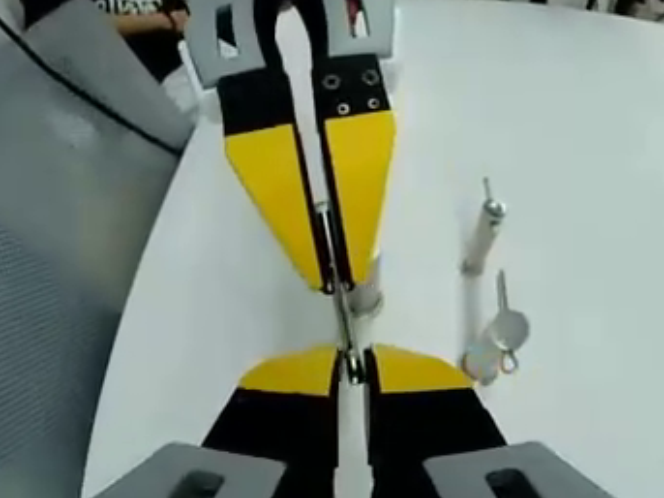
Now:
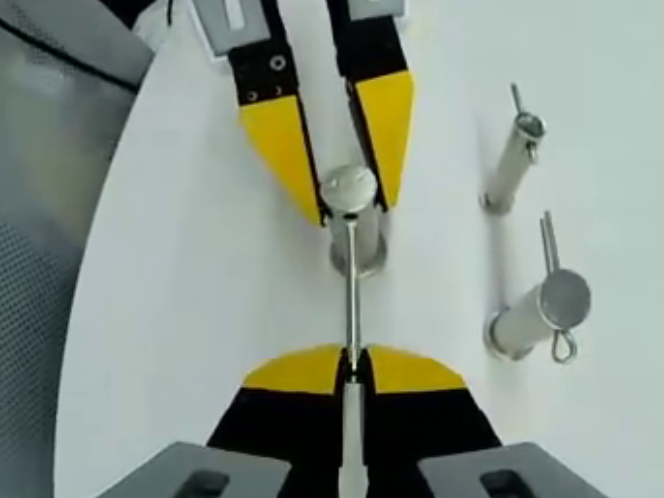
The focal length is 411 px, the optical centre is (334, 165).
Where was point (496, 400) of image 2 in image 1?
hidden
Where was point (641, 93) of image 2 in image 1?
[604, 176]
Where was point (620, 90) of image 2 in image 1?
[585, 174]
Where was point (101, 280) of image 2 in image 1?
[144, 311]
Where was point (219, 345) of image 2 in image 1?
[246, 368]
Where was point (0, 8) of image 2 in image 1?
[65, 69]
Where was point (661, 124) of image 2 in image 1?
[619, 202]
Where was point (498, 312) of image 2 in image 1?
[467, 349]
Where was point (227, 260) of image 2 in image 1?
[255, 302]
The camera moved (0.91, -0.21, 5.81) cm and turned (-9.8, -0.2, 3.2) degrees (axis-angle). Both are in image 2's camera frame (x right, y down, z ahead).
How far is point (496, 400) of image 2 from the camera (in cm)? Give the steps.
Match in image 1: hidden, so can't triangulate
Depth by eye ≈ 14.6 cm
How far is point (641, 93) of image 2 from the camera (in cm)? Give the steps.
Match in image 1: (604, 176)
Lens distortion: too large to triangulate
Depth by eye ≈ 22.5 cm
